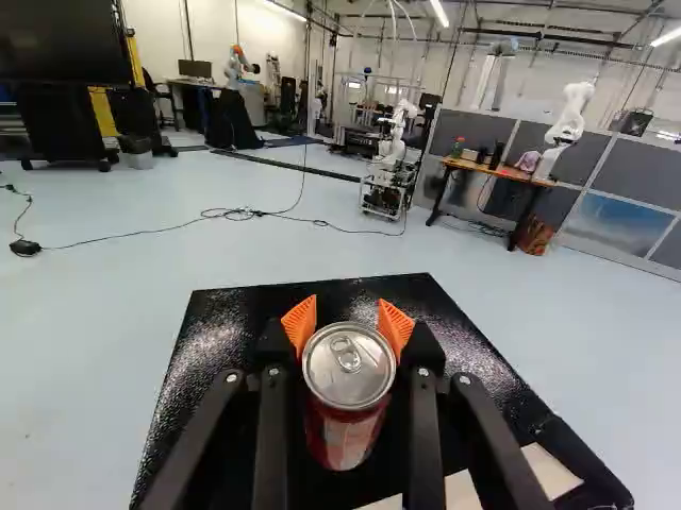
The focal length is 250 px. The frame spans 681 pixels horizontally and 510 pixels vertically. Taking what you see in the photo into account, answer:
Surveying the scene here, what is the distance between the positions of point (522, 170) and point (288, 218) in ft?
8.216

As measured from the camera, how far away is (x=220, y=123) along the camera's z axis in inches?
182.79

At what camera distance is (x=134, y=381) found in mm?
1055

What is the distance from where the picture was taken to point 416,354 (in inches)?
5.36

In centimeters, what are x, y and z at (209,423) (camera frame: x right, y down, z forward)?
(-5.6, 6.1, 10.0)

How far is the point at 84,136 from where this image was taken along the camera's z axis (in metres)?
2.881

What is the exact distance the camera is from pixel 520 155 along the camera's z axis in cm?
274.5

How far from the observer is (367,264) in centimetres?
212.9

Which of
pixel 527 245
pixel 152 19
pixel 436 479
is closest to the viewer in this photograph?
pixel 436 479

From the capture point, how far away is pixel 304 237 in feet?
7.677

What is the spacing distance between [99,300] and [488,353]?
6.271 feet

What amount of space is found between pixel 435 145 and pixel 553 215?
1574mm

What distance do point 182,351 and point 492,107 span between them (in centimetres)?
422.8

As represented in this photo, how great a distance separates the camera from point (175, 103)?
18.805 feet

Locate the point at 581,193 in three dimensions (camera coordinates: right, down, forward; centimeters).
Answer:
(243.5, -79.3, 266.3)

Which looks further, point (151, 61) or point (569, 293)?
point (151, 61)

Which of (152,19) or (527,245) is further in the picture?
(152,19)

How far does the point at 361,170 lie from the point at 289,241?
304.2 centimetres

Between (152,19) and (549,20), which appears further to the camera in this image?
(549,20)

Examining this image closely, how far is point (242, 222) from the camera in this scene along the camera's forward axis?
2.416 metres

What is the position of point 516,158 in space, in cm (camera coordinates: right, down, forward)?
(180.7, -120.5, 277.4)

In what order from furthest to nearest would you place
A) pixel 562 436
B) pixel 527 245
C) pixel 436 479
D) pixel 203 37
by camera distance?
1. pixel 203 37
2. pixel 527 245
3. pixel 562 436
4. pixel 436 479

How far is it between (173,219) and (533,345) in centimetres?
298.1
